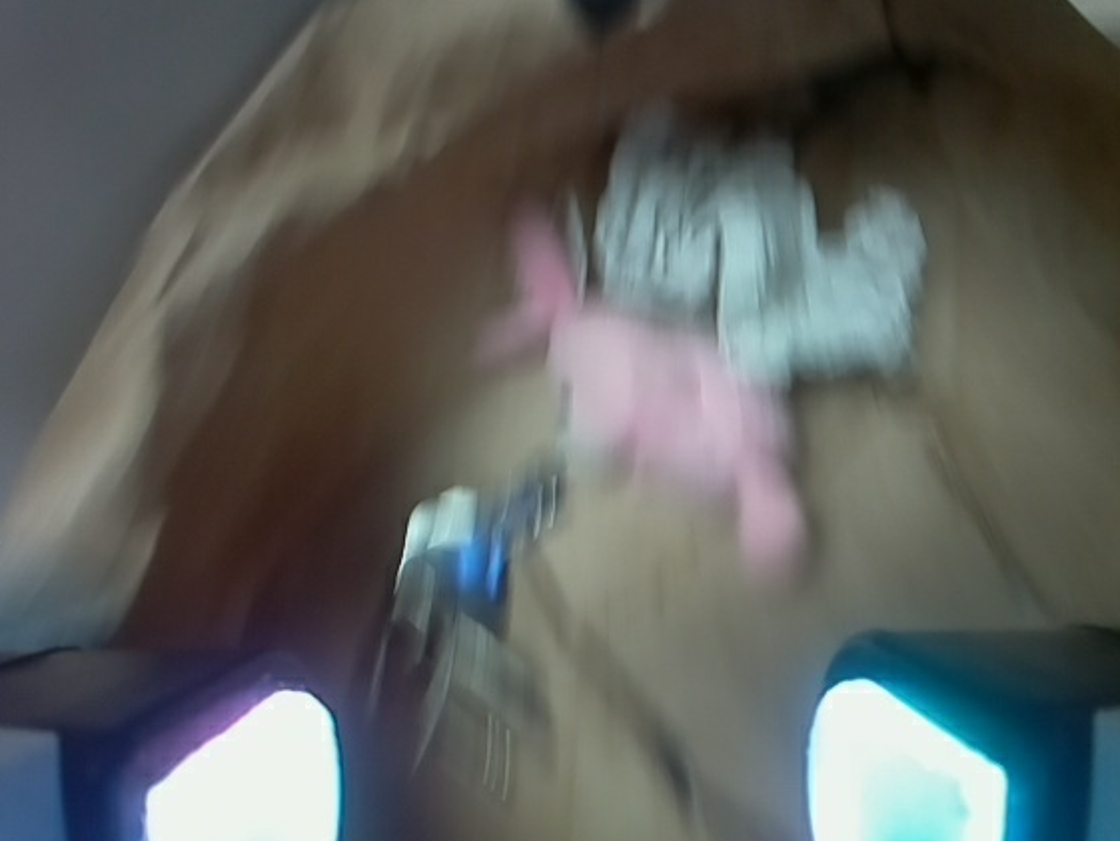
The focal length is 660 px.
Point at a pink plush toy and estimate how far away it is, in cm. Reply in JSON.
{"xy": [659, 404], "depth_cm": 14.2}
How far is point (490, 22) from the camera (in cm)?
11.6
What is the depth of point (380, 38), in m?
0.12
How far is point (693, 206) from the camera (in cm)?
13.5
